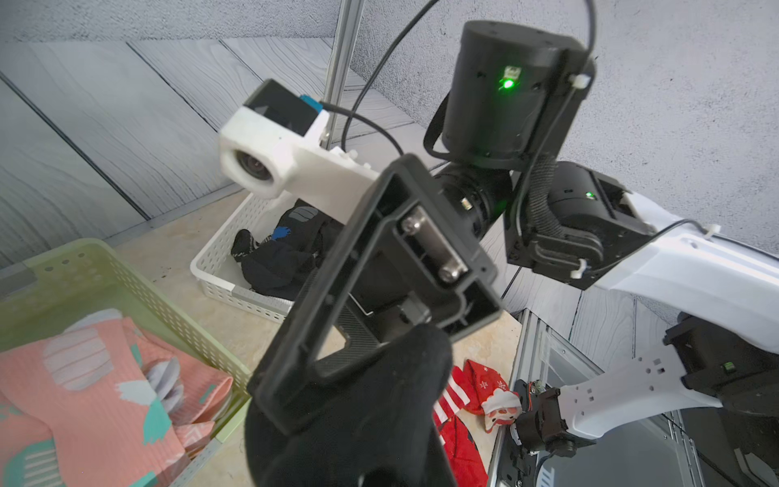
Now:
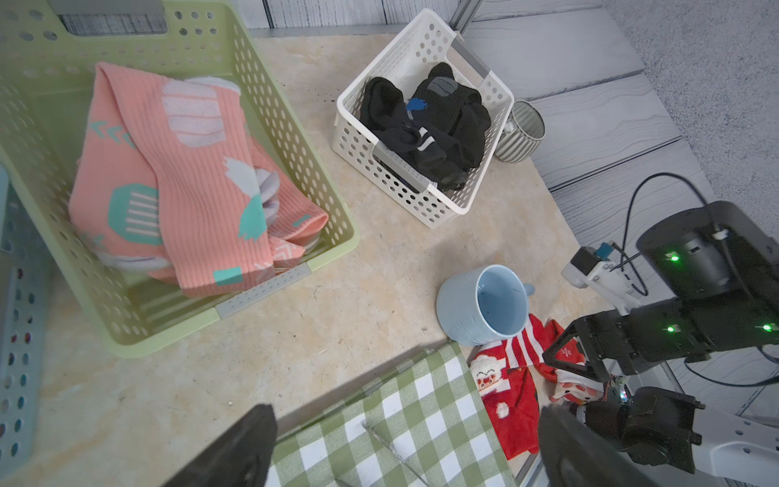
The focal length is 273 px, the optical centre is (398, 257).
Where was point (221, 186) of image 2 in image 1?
[117, 409]
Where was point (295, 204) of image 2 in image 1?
[200, 378]
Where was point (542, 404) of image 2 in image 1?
[479, 442]
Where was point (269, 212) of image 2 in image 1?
[174, 400]
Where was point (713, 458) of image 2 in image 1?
[594, 429]
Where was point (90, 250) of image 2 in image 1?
out of view
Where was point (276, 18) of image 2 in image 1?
[150, 212]
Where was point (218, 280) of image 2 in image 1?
out of view
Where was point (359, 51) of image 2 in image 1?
[237, 206]
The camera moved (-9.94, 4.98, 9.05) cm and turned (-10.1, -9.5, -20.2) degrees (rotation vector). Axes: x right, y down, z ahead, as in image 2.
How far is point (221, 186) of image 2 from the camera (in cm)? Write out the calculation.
In image 1: (117, 409)
Lens distortion: small, but non-square pixels can throw off triangulation
Estimated depth ≈ 23.7 cm
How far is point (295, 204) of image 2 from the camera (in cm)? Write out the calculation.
In image 1: (200, 378)
Lens distortion: small, but non-square pixels can throw off triangulation
Estimated depth ≈ 31.5 cm
